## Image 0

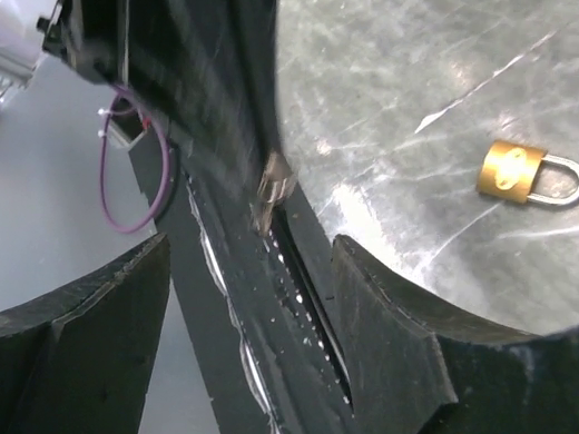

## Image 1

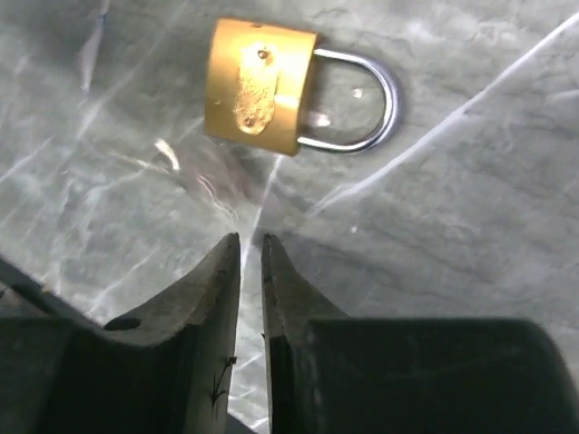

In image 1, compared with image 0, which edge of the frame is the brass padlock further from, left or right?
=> Right
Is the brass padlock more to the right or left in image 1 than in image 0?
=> Left
